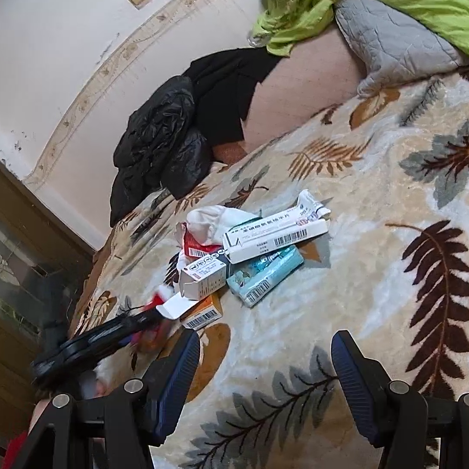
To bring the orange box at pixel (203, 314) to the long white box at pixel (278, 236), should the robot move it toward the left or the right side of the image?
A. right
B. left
A.
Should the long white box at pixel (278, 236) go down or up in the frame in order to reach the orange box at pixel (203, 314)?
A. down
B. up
A.
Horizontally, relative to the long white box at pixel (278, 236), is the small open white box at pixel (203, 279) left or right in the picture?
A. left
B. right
A.
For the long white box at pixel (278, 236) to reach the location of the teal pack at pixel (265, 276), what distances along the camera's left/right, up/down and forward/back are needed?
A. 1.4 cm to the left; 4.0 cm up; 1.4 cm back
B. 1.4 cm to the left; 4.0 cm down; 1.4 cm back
B.
